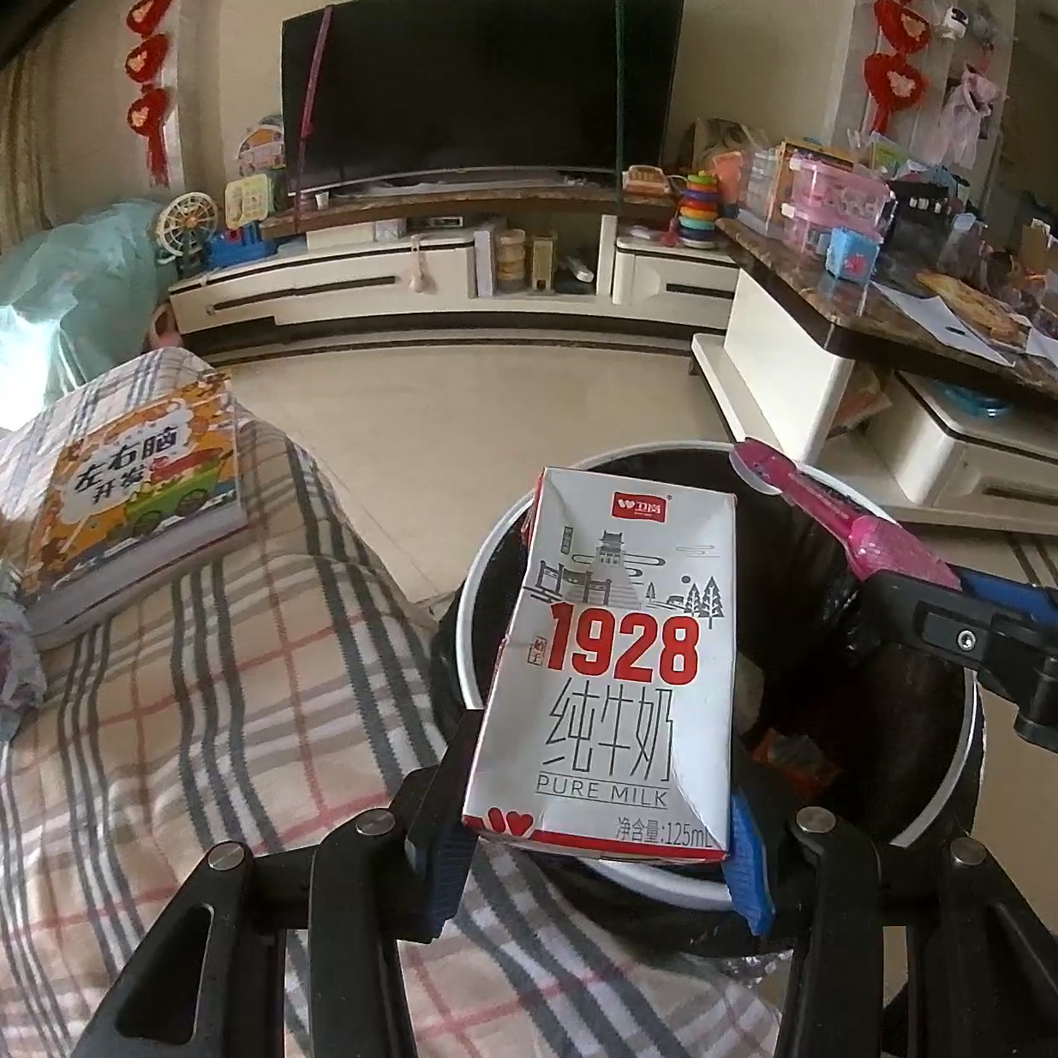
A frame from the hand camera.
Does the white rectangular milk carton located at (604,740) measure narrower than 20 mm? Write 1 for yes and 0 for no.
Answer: 0
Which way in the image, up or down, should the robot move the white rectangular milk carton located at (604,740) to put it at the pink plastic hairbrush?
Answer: up
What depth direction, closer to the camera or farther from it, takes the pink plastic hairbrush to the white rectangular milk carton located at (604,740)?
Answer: closer
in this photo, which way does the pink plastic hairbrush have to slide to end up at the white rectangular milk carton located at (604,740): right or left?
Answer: left
